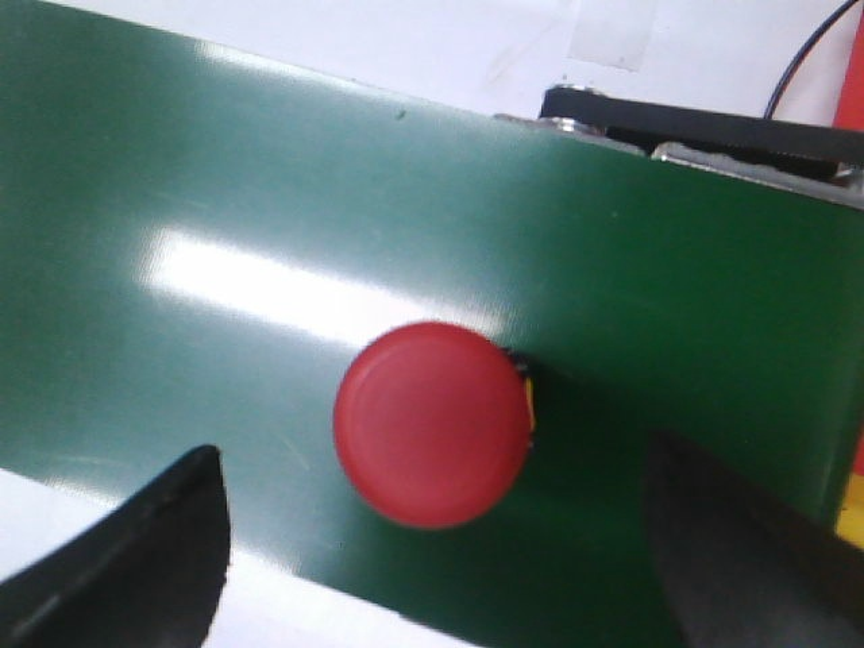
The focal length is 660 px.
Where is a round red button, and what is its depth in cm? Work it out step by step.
Location: (434, 411)
Edges: (432, 323), (432, 527)
Span in the image = 527 - 323 = 204 px
Real span ~ 3.6 cm
Depth = focal length * real span / span in the image = 660 * 3.6 / 204 = 11.6 cm
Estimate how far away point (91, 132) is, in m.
0.22
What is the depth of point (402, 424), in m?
0.12
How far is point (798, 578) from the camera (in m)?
0.07
